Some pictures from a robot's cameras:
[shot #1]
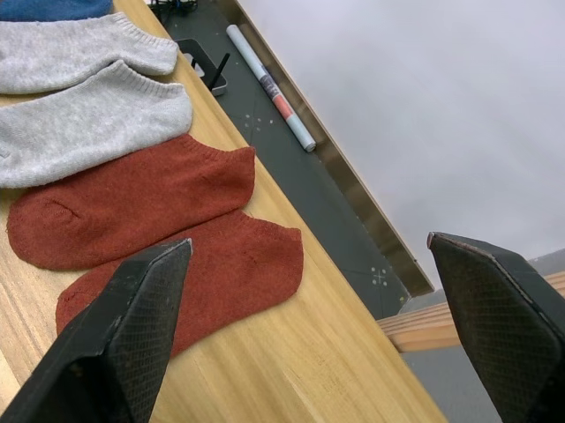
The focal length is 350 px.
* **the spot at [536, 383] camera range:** 6.2 cm
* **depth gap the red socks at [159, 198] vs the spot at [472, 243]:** 20.3 cm
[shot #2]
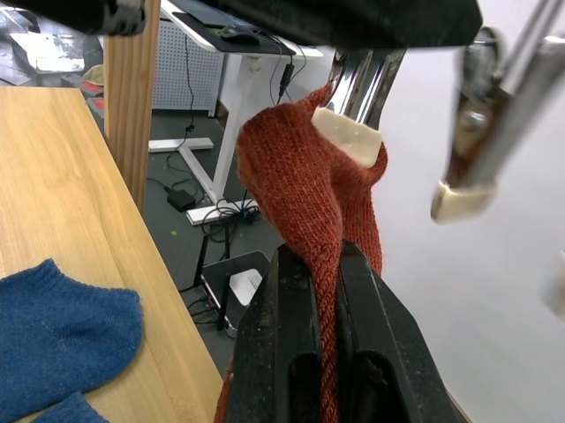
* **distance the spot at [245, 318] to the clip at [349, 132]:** 5.9 cm
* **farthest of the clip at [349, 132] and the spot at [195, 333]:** the spot at [195, 333]
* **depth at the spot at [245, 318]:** 6.3 cm
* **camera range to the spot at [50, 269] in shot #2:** 24.4 cm
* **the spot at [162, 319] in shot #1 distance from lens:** 7.9 cm
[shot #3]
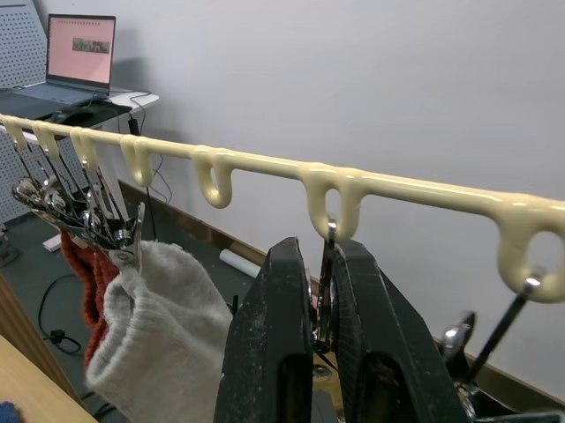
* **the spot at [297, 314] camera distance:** 6.5 cm
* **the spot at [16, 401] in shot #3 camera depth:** 30.0 cm
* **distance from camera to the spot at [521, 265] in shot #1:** 7.3 cm
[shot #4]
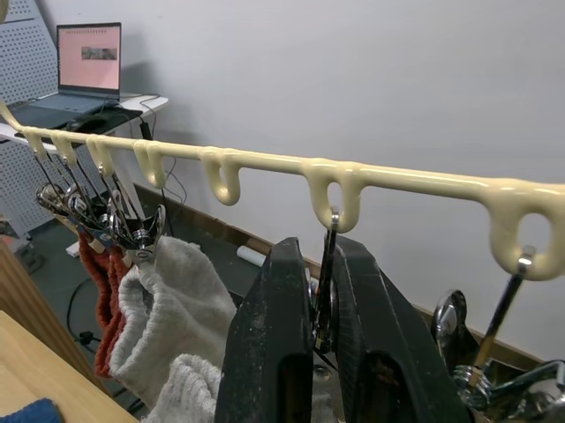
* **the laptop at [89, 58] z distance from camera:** 114.9 cm
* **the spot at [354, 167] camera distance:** 8.2 cm
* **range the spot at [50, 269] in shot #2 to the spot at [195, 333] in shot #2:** 11.4 cm
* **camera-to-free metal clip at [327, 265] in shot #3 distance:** 9.2 cm
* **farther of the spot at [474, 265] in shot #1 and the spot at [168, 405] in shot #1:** the spot at [168, 405] in shot #1
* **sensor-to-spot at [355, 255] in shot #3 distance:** 8.5 cm
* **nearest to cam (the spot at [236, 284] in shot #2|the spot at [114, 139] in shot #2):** the spot at [114, 139] in shot #2
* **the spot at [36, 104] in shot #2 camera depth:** 42.9 cm
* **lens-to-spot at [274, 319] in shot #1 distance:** 28.1 cm
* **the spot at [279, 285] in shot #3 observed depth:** 7.3 cm
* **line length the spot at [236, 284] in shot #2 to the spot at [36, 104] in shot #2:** 71.8 cm
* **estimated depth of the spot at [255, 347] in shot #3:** 6.2 cm
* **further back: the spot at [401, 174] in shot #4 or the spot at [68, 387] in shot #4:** the spot at [68, 387] in shot #4
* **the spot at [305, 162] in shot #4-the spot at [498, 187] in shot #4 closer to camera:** the spot at [498, 187] in shot #4
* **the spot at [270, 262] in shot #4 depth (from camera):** 8.1 cm
